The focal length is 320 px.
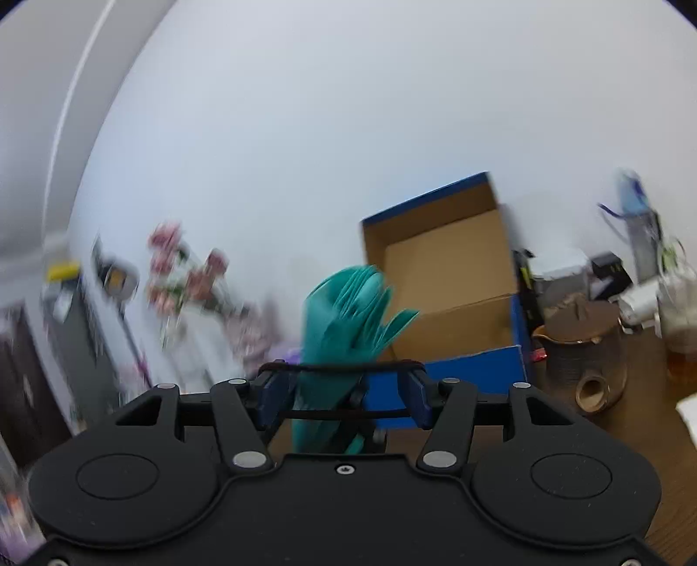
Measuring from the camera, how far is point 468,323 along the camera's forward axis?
56.1 cm

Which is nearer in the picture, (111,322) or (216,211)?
(216,211)

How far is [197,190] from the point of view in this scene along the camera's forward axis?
3.529ft

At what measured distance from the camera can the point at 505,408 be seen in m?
0.081

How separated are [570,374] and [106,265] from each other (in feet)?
5.518

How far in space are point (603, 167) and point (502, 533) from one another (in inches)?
27.87

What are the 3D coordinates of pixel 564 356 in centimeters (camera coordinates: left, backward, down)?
(-23.2, -28.1, 6.6)

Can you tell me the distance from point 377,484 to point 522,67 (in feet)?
2.466

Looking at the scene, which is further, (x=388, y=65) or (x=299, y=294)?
(x=299, y=294)

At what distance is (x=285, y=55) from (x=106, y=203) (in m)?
1.704

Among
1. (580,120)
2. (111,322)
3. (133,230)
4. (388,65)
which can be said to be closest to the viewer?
(580,120)

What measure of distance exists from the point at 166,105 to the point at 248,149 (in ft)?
2.094

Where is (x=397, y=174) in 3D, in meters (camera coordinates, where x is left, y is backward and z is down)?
(-0.119, -0.702, -0.278)

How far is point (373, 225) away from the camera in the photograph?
0.702 metres

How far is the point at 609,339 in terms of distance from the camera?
0.806 ft

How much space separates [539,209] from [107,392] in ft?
10.846

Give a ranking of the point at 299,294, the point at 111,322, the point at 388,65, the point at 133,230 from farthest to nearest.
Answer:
the point at 111,322 > the point at 133,230 > the point at 299,294 > the point at 388,65

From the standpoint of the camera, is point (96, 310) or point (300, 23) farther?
point (96, 310)

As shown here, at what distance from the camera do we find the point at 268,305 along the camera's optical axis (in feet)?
3.394

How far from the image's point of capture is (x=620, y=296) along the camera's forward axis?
43.7 centimetres

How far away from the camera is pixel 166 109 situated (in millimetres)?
1071

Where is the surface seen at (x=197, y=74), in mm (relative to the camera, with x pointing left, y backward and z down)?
(572, -924, -847)

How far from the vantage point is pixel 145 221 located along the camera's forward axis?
1356mm
